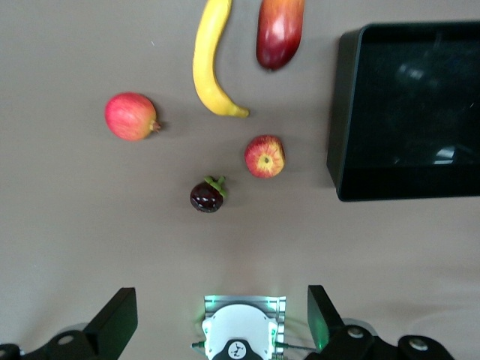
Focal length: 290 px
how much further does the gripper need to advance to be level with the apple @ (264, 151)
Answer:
31.6 cm
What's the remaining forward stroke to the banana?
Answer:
31.2 cm
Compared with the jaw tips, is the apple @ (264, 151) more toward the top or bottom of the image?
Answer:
Top
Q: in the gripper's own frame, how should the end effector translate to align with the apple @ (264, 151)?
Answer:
Right: 4.5 cm, up: 8.6 cm
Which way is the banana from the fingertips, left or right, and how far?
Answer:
Left: 3.7 cm
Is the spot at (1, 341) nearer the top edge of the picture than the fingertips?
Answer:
No
